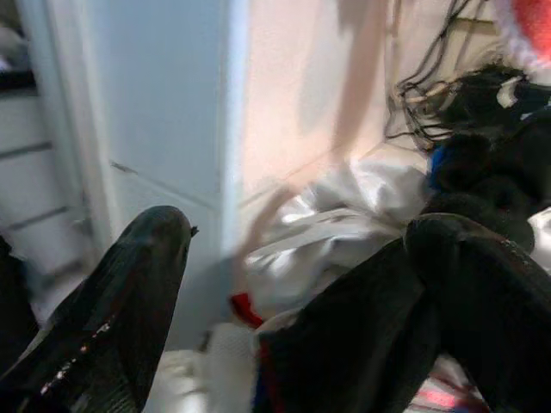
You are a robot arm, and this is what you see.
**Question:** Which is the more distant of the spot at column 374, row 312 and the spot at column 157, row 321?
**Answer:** the spot at column 374, row 312

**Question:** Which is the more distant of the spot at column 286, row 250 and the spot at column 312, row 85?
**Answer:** the spot at column 312, row 85

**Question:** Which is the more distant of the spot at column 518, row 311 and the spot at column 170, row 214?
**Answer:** the spot at column 170, row 214

